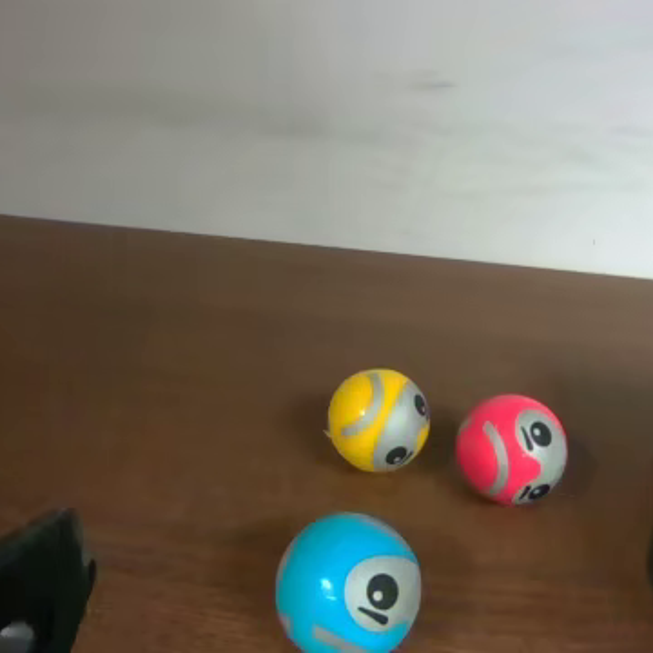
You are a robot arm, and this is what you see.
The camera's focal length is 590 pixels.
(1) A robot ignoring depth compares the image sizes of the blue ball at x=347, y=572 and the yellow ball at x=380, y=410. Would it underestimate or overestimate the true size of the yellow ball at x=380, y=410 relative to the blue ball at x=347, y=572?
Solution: Underestimate
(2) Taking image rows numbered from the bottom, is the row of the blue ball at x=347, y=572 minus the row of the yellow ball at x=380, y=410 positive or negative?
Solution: Negative
